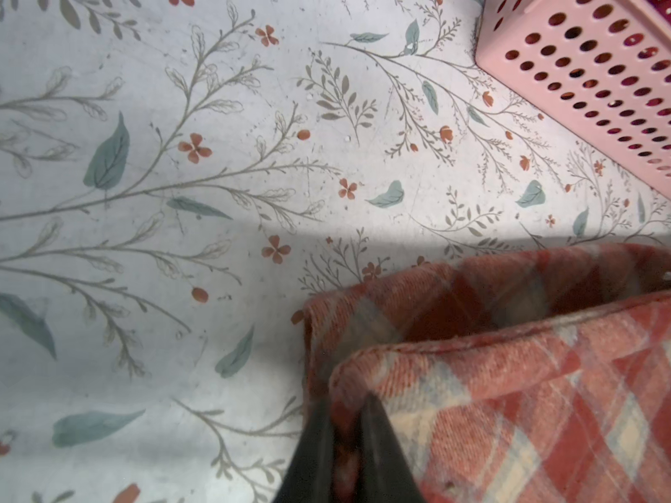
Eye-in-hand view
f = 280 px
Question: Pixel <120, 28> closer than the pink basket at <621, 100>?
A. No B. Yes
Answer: B

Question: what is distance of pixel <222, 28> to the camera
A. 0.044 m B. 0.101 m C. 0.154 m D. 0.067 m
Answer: C

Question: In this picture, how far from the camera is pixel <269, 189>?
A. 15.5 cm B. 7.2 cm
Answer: A

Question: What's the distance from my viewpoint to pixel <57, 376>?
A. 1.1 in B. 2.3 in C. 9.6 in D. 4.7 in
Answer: D

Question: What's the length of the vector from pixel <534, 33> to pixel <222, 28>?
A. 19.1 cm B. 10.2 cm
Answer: A

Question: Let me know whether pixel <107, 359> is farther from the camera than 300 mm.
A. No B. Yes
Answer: A

